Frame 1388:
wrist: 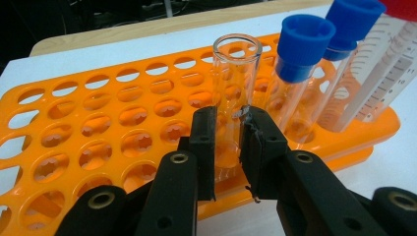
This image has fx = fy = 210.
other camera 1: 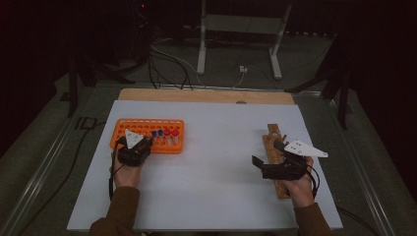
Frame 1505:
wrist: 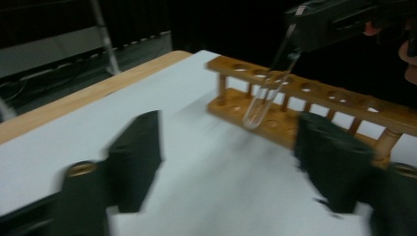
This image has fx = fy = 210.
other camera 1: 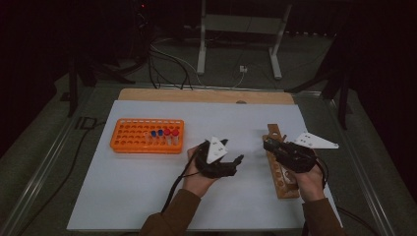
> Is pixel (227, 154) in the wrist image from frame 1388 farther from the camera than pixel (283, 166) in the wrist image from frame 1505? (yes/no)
no
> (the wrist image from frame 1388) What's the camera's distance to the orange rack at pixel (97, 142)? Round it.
12 cm
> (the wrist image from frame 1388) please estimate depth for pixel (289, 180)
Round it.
7 cm
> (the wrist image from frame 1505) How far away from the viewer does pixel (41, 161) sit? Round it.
27 cm
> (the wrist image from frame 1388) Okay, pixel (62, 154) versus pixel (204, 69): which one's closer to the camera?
pixel (62, 154)
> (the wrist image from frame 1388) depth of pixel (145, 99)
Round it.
15 cm
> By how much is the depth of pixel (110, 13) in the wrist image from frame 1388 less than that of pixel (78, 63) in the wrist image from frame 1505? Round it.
31 cm
